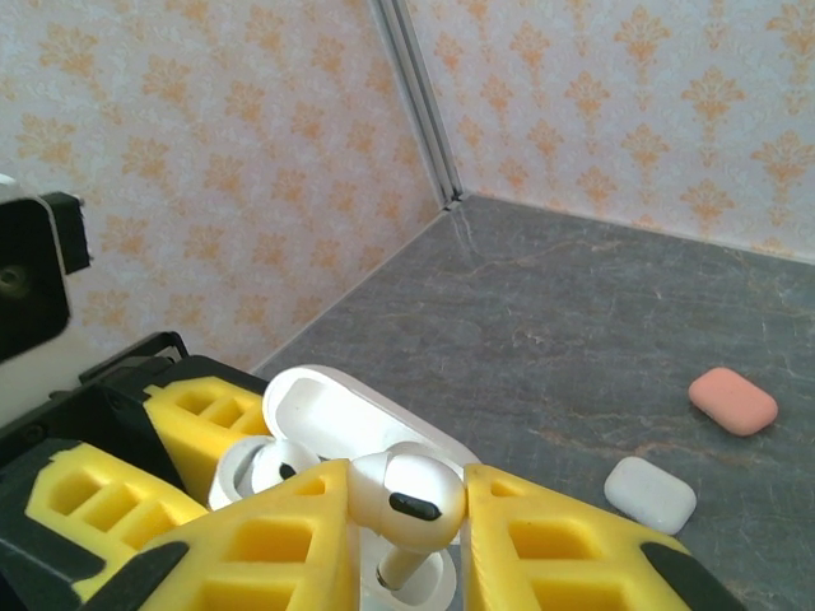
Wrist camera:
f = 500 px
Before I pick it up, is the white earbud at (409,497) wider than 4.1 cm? no
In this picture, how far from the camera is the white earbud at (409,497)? Seen from the camera, the white earbud at (409,497) lies at a depth of 80 mm.
